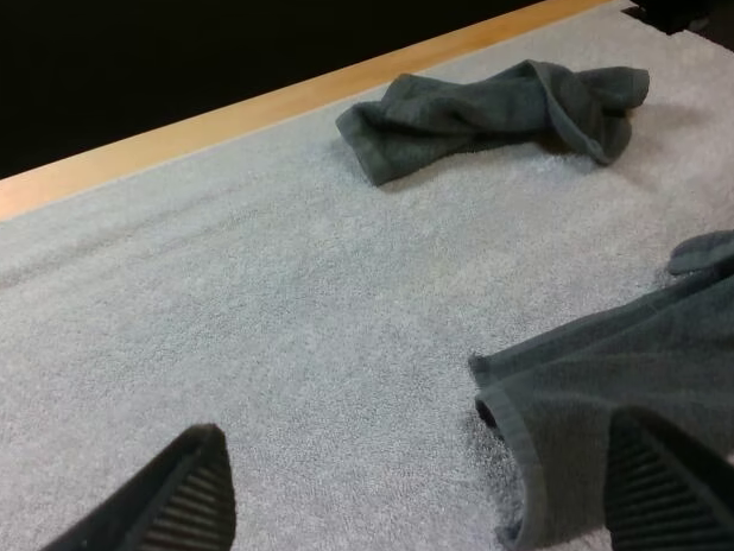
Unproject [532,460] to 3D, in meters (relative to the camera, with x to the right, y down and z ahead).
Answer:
(0.084, 0.094, 0.364)

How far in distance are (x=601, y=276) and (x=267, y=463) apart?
10.47 inches

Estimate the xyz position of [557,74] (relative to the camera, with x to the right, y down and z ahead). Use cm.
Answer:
(15.7, -16.6, 60.0)

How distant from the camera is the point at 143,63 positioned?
804mm

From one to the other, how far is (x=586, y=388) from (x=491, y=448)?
6.5 centimetres

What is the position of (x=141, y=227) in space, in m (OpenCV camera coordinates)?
(-0.176, -0.038, 0.575)

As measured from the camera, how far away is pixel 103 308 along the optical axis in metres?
0.515

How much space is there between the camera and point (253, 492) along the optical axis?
0.408 metres

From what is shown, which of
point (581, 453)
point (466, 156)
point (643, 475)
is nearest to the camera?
point (643, 475)

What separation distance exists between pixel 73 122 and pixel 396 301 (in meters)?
0.505

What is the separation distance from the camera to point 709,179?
0.583 meters

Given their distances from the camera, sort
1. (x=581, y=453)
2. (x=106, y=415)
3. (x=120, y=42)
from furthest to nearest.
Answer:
1. (x=120, y=42)
2. (x=106, y=415)
3. (x=581, y=453)

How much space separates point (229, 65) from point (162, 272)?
368 millimetres

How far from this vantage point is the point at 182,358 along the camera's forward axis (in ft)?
1.574

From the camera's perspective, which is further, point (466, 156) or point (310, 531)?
point (466, 156)

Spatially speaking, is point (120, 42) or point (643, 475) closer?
point (643, 475)

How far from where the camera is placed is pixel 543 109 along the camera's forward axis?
23.74 inches

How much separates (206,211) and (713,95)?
0.473 m

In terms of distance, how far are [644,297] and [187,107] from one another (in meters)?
0.556

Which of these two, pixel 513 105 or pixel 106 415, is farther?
pixel 513 105

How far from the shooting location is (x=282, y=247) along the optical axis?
1.809 ft

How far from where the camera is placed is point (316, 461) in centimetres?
42.0

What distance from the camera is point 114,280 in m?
0.534
